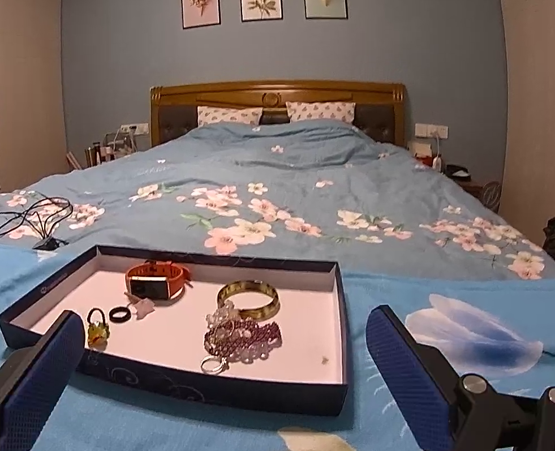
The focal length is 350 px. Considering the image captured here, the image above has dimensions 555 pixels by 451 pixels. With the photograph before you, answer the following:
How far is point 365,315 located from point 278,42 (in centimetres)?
227.4

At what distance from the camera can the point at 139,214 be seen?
72.1 cm

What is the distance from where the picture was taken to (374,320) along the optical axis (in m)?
0.113

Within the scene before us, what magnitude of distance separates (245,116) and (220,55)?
0.543 metres

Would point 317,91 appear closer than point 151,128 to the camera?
Yes

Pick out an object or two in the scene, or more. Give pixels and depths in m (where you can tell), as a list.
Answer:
- bed (278, 176)
- navy tray (211, 384): 0.211 m

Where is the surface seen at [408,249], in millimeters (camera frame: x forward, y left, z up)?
(684, -272, -50)

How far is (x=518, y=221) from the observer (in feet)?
6.609

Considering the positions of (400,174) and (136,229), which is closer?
(136,229)

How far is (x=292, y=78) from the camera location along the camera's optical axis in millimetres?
2242

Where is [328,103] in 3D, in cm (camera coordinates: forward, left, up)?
(205.8, -33.2, 74.7)

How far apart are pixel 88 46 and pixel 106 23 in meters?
0.253

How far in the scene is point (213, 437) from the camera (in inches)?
7.54

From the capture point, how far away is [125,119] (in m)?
2.481

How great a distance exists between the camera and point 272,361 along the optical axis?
26.6 cm

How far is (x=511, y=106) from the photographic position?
6.571 feet

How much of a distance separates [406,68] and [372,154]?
84.0 cm

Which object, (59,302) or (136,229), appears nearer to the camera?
(59,302)
